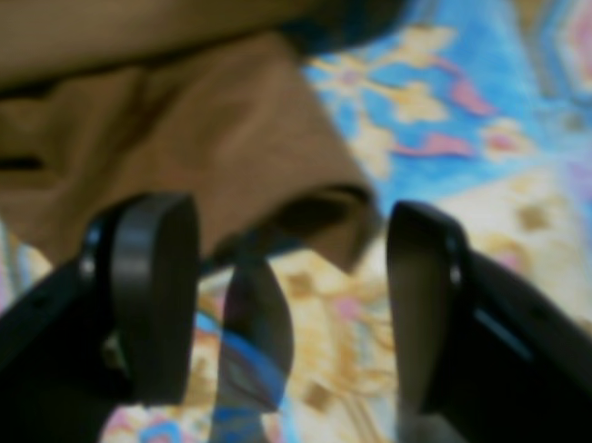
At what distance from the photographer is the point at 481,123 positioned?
0.514ft

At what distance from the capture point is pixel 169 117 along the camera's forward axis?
6.53 inches

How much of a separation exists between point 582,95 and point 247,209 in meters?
0.104

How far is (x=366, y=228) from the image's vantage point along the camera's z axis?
6.13 inches

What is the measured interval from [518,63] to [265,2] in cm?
7.9

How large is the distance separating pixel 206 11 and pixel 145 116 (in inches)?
1.53

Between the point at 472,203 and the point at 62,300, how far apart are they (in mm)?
120

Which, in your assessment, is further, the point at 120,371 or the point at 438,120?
the point at 438,120

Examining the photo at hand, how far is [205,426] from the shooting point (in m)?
0.161

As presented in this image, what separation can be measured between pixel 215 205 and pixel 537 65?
0.105 metres

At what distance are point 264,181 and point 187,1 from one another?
6.1 cm

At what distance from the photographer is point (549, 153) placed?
0.152m

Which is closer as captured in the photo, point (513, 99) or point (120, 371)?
point (120, 371)

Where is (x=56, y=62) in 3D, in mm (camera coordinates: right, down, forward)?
(-76, -51, 161)

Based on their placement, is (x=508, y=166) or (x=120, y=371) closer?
(x=120, y=371)

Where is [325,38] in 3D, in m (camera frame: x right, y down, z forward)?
(0.009, -0.059, 0.168)

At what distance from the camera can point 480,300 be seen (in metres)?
0.081

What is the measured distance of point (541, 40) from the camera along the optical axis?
15.6 cm

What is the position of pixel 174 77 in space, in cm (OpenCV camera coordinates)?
(-4.0, -4.7, 16.6)

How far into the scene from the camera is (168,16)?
6.16 inches

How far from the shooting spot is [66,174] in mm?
166
